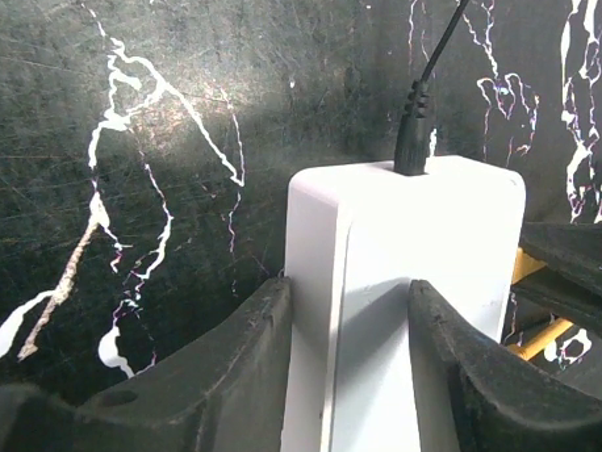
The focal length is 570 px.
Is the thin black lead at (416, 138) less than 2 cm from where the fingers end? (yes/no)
no
